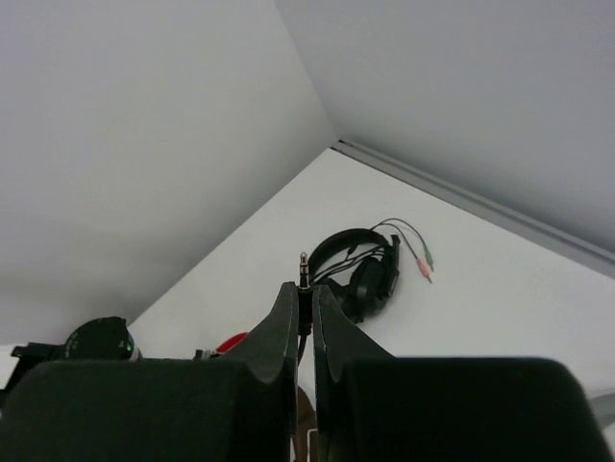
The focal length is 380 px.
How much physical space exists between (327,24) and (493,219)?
1.542 ft

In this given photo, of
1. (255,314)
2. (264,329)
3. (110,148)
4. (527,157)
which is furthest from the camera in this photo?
(110,148)

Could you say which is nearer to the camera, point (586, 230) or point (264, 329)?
point (264, 329)

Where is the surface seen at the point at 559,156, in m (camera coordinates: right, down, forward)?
(0.329, -0.106, 0.502)

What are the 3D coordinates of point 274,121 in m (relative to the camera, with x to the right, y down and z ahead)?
(-0.100, -0.283, 0.939)

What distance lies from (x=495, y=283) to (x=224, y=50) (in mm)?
699

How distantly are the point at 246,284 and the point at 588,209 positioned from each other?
587 mm

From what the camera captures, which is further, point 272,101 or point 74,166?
point 272,101

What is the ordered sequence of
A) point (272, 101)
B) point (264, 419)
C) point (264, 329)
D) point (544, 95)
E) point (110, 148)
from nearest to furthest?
point (264, 419)
point (264, 329)
point (544, 95)
point (110, 148)
point (272, 101)

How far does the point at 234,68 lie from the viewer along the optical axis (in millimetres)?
832

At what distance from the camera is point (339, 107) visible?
90.6cm

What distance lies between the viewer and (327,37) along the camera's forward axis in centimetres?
74.3

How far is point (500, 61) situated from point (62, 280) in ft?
3.01

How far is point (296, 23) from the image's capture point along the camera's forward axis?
0.80 m

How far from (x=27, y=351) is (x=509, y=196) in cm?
70.0

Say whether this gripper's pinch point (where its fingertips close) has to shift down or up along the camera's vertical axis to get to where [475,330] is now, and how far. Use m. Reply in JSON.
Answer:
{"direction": "down", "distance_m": 0.109}

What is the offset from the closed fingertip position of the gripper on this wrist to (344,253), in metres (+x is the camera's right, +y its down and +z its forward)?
(0.058, 0.011, 0.551)

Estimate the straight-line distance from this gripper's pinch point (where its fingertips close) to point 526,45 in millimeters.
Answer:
450

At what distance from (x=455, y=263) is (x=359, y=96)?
413 millimetres

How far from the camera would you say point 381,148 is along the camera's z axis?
34.37 inches

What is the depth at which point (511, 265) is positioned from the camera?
554mm

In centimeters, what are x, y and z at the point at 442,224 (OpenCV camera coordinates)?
(22.0, -1.9, 65.0)

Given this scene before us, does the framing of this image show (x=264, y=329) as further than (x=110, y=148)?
No

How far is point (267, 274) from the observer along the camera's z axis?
752 mm

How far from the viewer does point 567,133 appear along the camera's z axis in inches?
18.51

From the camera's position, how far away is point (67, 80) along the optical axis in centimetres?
67.2

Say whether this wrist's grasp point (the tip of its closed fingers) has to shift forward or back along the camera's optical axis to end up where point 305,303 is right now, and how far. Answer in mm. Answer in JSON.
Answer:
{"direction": "back", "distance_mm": 25}
